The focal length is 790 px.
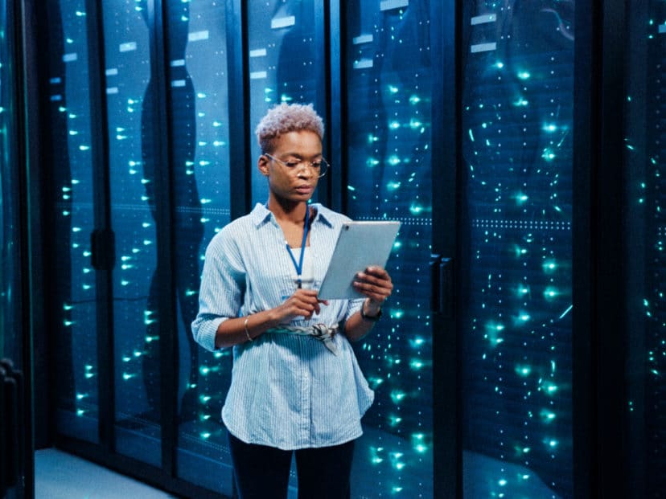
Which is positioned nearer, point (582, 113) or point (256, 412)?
point (256, 412)

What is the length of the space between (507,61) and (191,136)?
176cm

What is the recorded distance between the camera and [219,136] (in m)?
3.63

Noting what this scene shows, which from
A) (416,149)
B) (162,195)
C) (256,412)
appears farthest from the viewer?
(162,195)

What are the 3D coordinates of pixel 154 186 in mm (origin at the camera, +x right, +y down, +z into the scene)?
(-898, -319, 3983)

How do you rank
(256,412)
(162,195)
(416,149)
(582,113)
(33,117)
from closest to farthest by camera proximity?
1. (256,412)
2. (582,113)
3. (416,149)
4. (162,195)
5. (33,117)

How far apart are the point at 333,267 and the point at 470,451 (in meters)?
1.24

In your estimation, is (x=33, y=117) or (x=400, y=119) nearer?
(x=400, y=119)

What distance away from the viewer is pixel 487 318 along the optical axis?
2.60 meters

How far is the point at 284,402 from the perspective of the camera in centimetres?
185

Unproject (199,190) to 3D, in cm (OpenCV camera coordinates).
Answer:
(-63, -28, 373)

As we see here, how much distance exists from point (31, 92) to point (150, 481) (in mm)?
2350

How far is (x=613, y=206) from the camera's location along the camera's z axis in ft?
7.22

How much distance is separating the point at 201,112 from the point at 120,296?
1.17m

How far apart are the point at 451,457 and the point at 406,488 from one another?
1.06ft

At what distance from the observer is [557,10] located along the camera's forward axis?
2.33 metres

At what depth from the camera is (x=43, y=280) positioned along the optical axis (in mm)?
4666

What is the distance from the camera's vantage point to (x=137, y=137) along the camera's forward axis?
4.09 metres

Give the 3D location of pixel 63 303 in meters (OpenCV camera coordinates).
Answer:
(-1.58, 0.32, 4.66)

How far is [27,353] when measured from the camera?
125 centimetres

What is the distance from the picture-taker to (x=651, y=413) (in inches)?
86.7

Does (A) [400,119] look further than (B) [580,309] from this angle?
Yes

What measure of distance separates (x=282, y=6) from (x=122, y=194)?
4.89 feet
